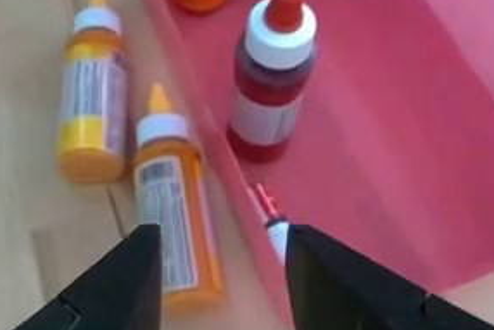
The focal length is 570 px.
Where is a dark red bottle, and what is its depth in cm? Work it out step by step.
Position in the image: (275, 57)
Opposite edges: (237, 53), (308, 76)
Size in pixels = √((308 − 237)² + (76 − 53)²) = 75 px
Real size ≈ 3.2 cm
Depth = focal length × real size / size in pixels = 570 × 3.2 / 75 = 24.3 cm
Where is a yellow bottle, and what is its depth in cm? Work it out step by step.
Position in the image: (168, 159)
Opposite edges: (139, 201), (202, 190)
Size in pixels = √((202 − 139)² + (201 − 190)²) = 64 px
Real size ≈ 3.0 cm
Depth = focal length × real size / size in pixels = 570 × 3.0 / 64 = 26.7 cm
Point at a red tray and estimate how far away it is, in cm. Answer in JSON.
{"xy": [486, 144], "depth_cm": 30.7}
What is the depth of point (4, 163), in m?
0.304
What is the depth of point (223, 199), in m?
0.294
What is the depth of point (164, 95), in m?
0.322
